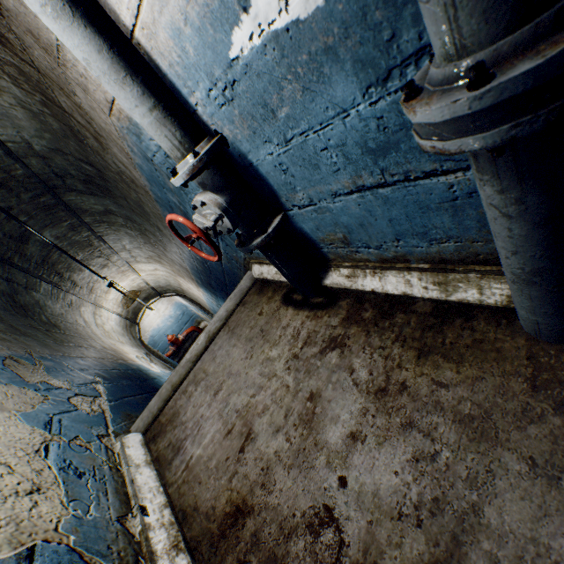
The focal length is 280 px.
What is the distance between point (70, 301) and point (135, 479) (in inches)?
138

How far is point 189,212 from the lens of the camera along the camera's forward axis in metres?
2.48

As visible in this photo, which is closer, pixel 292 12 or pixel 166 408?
pixel 292 12

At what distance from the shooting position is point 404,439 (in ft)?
3.48

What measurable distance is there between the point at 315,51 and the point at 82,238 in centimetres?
414

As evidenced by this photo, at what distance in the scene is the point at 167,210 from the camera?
275 centimetres

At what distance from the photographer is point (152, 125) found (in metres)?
1.29

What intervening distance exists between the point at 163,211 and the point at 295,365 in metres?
2.14

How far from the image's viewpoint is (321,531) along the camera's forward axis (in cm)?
104

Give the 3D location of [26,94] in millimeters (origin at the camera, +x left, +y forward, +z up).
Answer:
(1882, 2080, 1381)

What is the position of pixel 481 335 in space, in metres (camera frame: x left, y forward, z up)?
(-0.80, 1.13, -0.21)

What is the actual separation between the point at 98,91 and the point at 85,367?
2675 millimetres

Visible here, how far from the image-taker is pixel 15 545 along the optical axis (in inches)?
37.1

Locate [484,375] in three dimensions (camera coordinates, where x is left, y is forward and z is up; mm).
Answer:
(-741, 1033, -344)

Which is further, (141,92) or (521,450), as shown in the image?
(141,92)

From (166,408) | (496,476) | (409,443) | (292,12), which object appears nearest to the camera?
(292,12)

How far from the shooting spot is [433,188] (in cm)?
97

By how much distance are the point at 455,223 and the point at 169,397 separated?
7.34ft

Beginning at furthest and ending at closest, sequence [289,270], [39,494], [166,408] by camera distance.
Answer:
[166,408]
[289,270]
[39,494]

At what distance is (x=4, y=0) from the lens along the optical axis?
1.44 metres

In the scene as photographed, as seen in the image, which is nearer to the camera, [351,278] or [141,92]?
[141,92]

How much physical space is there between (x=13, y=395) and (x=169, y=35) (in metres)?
2.13

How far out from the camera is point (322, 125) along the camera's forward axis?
1.01 metres
